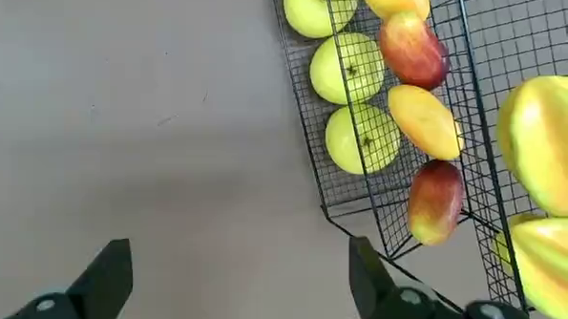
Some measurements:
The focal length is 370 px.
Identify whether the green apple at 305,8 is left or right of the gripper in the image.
Pretty sure it's right.
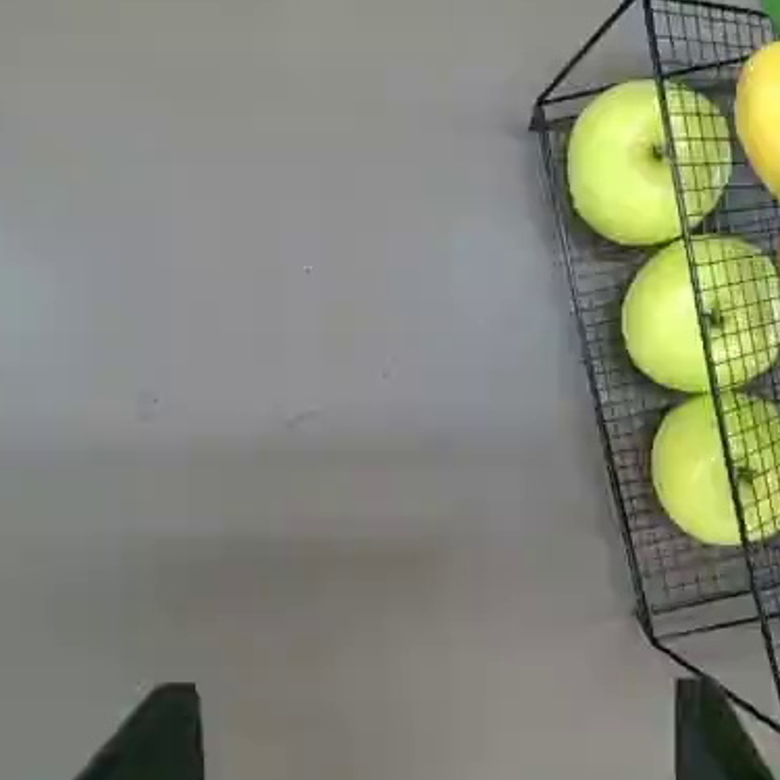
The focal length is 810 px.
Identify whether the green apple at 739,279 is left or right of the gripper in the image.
Pretty sure it's right.
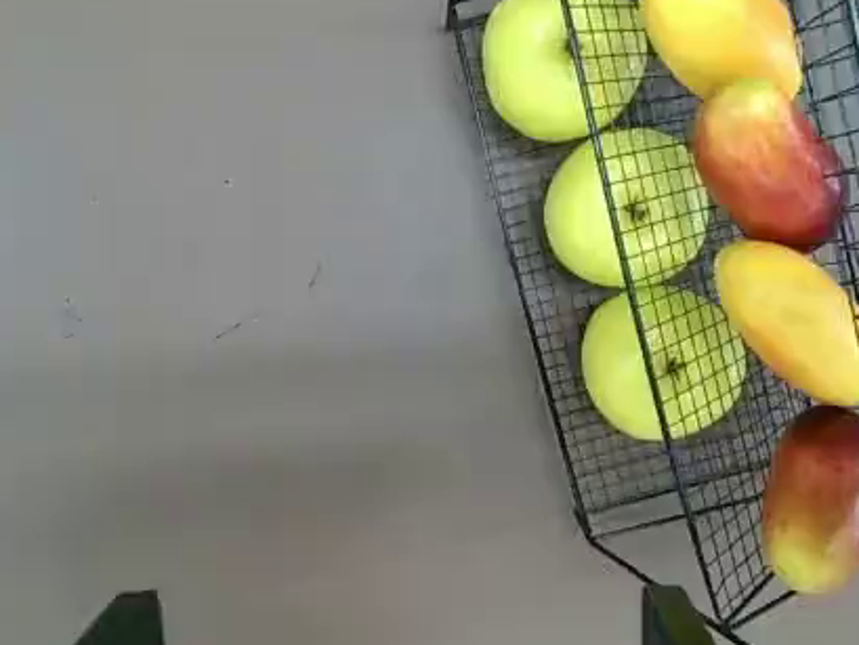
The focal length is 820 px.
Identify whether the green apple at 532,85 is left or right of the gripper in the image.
Pretty sure it's right.
